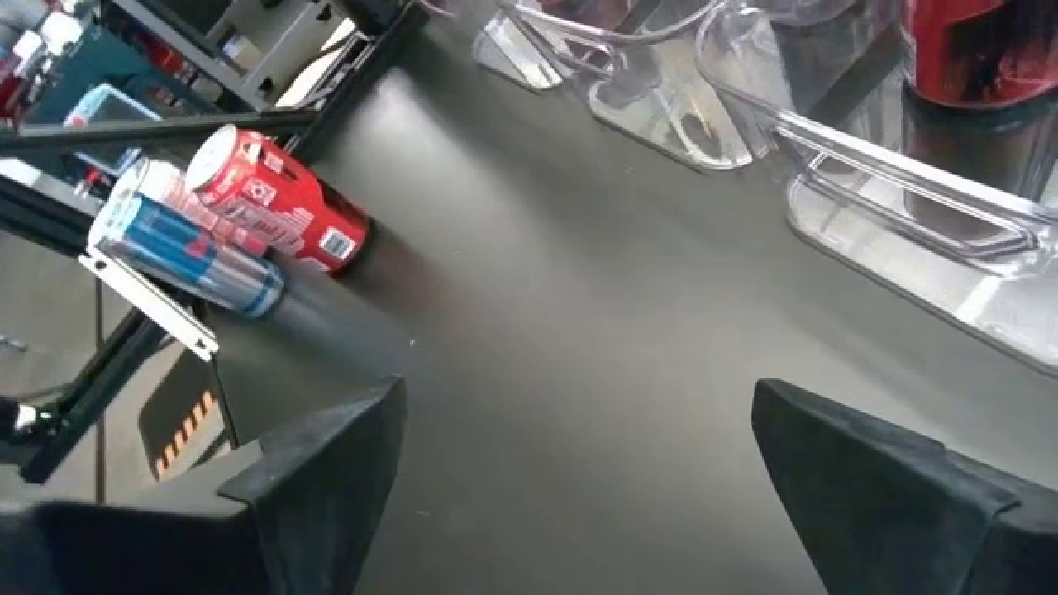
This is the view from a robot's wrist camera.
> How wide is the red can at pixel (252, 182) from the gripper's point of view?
6.2 cm
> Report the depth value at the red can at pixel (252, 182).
36.5 cm
